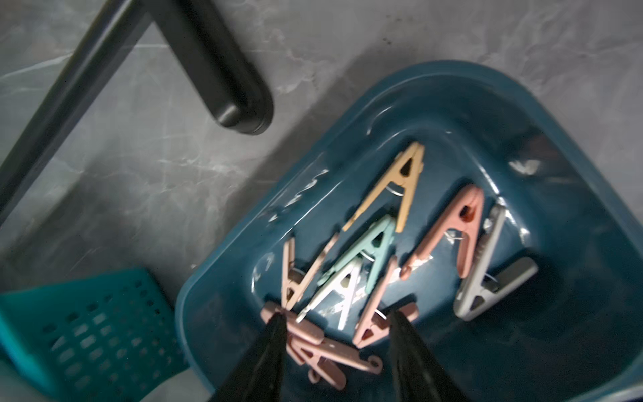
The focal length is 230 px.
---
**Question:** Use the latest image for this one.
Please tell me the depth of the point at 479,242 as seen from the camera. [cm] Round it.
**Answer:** about 15 cm

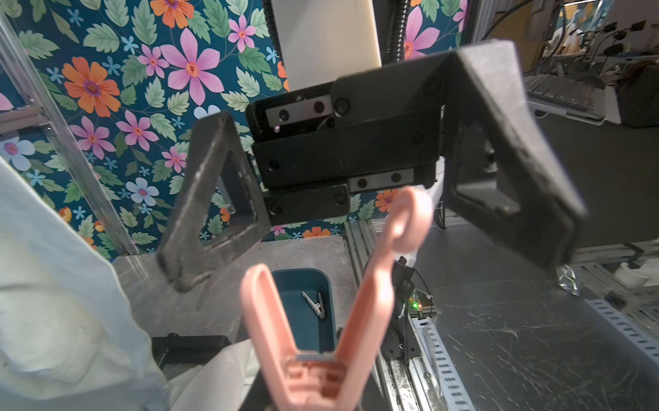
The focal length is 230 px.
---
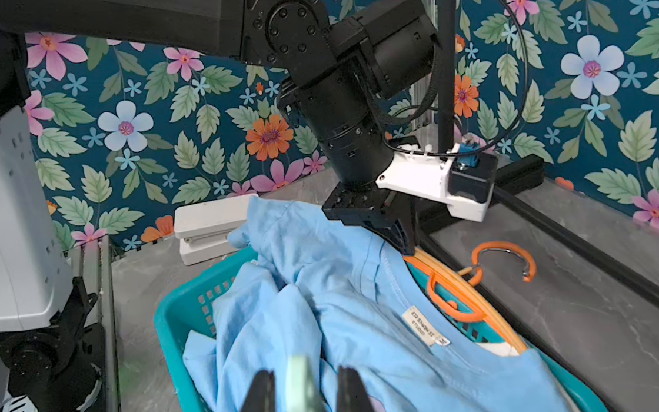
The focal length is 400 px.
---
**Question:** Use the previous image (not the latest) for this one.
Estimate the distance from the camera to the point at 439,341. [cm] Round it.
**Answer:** about 47 cm

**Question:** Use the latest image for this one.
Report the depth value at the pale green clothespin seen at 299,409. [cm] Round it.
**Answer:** about 8 cm

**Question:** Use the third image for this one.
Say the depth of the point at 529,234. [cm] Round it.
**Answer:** about 61 cm

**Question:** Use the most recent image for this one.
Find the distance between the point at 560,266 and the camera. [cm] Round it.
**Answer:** about 56 cm

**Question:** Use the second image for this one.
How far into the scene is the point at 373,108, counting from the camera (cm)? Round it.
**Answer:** about 11 cm

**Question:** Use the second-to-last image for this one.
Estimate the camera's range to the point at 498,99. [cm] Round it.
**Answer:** about 7 cm

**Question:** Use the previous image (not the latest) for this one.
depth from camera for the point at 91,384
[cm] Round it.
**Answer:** about 23 cm

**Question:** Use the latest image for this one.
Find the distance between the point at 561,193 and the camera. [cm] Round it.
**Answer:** about 67 cm

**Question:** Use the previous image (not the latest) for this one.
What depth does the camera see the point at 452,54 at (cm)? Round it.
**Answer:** about 9 cm

